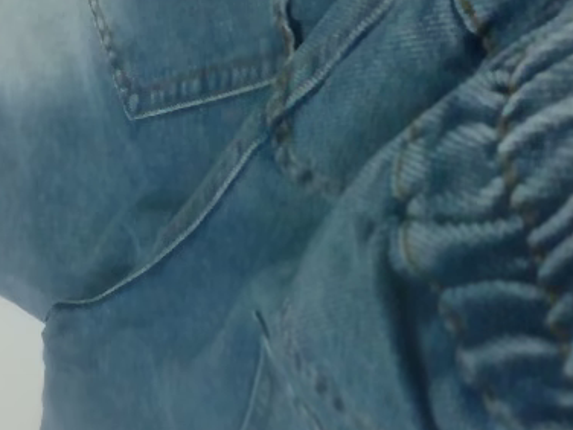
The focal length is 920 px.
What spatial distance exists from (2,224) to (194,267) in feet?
0.487

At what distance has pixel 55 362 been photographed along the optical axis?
0.407m

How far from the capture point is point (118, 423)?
375 millimetres

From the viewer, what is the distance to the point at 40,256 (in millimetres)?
409

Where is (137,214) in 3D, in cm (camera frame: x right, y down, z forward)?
(-5.7, 0.0, 35.4)

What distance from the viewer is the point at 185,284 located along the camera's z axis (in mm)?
329

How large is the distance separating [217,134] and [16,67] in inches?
5.38

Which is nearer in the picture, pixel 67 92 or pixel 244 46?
pixel 244 46

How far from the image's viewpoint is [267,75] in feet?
0.963

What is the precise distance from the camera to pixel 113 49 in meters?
0.351

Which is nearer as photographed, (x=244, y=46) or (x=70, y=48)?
(x=244, y=46)

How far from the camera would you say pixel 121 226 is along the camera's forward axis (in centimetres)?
36.3

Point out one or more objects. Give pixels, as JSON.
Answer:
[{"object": "gathered waistband", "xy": [555, 191]}]

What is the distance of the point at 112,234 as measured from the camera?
368 millimetres

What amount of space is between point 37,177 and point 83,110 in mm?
48

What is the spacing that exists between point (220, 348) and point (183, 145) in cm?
7.3

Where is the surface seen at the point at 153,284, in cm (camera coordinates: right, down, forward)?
(-5.0, 2.6, 34.4)
